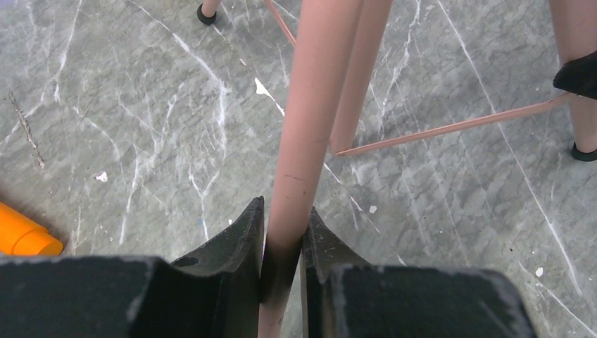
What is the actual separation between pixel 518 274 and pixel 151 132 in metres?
0.356

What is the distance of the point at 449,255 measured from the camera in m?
0.255

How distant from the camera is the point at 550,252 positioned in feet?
0.822

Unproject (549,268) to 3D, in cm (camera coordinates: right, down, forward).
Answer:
(20.7, 8.0, 24.7)

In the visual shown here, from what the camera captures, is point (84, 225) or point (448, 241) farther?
point (84, 225)

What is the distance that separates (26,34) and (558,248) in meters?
0.584

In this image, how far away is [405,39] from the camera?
12.44 inches

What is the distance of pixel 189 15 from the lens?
34.2cm

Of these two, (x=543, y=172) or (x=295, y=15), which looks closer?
(x=543, y=172)

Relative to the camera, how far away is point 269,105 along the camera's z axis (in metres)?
0.304

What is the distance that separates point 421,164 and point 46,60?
0.416 meters

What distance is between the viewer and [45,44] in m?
0.343

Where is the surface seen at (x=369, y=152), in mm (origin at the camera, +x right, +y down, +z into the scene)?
(67, -17, 284)

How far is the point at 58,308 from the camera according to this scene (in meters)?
0.031

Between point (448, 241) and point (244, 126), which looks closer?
point (448, 241)

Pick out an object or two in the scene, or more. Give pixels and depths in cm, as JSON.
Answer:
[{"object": "tube", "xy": [285, 208], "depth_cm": 10.0}]

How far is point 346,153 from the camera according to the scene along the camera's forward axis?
282 mm

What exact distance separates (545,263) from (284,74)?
28.8cm
